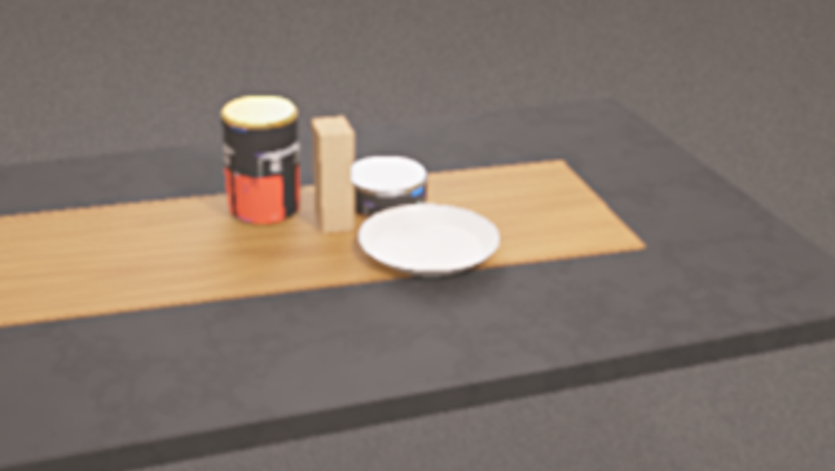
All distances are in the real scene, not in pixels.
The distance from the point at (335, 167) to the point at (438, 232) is 12.1 cm.
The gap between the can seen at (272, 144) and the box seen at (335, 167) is 1.6 cm.
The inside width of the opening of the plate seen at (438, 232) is 13.0 cm.
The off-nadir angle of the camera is 63 degrees.
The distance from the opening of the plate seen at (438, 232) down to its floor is 1.3 cm.
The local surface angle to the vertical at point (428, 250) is 90 degrees.
